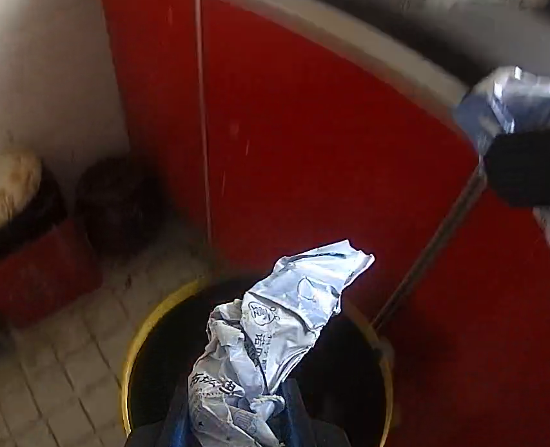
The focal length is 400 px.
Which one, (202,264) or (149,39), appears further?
(202,264)

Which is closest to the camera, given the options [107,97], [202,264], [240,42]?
[240,42]

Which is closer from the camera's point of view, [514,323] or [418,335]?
[514,323]

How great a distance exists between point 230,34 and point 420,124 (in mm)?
261

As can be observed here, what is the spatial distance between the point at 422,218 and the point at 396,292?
0.13 metres

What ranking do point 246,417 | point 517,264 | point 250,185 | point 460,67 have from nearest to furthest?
point 246,417
point 460,67
point 517,264
point 250,185

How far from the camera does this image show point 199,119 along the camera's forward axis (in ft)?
2.08

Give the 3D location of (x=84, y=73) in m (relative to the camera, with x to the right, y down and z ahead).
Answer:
(-0.423, -0.369, 0.799)

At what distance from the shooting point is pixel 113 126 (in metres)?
0.96

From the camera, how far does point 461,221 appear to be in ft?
1.01

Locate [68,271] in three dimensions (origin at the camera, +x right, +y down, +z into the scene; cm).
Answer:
(-48.0, 9.9, 82.8)

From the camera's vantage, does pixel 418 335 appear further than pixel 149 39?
No

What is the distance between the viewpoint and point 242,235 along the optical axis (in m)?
0.77

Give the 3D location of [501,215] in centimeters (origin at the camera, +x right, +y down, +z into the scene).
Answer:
(17.4, -1.3, 27.0)

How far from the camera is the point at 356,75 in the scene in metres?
0.32

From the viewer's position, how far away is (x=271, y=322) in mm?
124

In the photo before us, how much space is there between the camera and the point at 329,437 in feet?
0.28

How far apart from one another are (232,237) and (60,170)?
50.1cm

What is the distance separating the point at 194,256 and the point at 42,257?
401mm

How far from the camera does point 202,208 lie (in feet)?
2.84

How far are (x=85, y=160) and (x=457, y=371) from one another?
961mm

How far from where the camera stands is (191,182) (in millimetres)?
840

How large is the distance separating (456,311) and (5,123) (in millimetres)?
916
